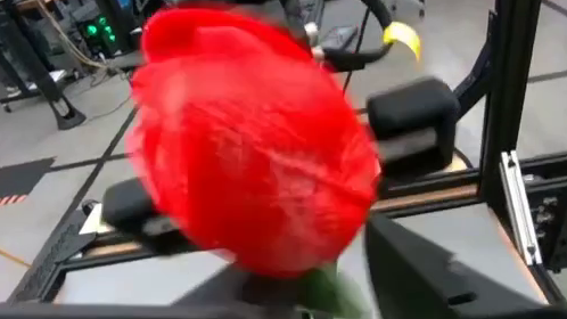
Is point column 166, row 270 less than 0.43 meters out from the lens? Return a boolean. False
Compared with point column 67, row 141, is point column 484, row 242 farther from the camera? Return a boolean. False
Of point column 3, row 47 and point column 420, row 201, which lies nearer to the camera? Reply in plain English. It looks like point column 420, row 201 is nearer.
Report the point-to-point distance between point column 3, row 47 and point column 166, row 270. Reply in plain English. The distance is about 4.134 meters.
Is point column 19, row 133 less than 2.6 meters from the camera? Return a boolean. False
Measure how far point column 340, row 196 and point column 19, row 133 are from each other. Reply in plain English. I get 4.220 meters.
